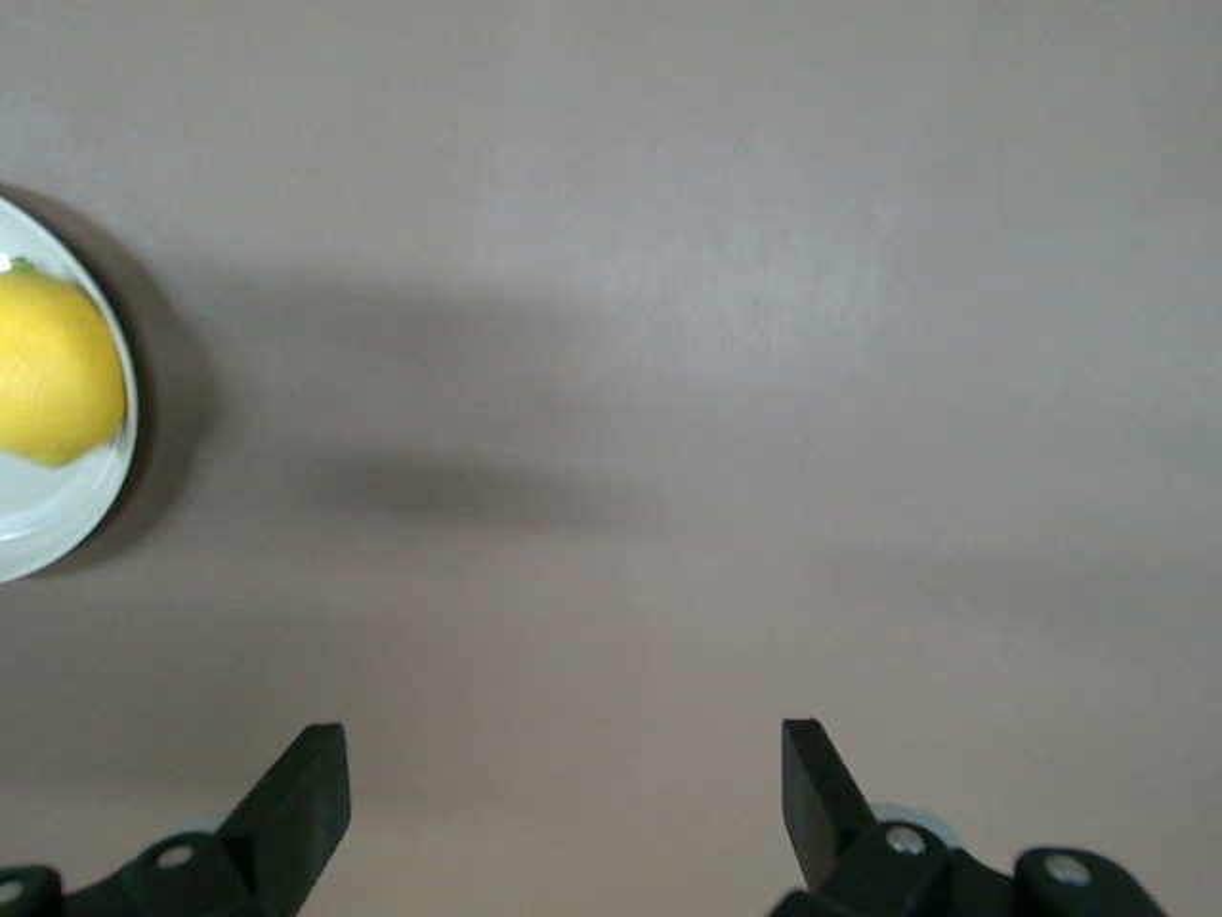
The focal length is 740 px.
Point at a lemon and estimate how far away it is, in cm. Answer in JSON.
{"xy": [62, 371], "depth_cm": 32.0}
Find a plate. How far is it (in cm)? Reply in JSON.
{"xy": [52, 507], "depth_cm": 36.1}
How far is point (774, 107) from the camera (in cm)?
35.1
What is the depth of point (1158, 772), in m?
0.445
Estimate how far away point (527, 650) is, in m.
0.406
